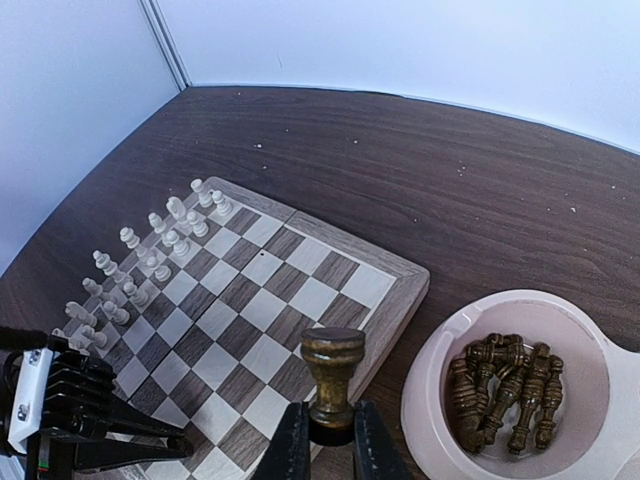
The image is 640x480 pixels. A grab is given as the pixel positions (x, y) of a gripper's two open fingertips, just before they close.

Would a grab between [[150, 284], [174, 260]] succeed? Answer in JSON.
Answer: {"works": true}

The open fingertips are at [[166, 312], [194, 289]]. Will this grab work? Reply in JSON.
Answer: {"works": false, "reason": "misses"}

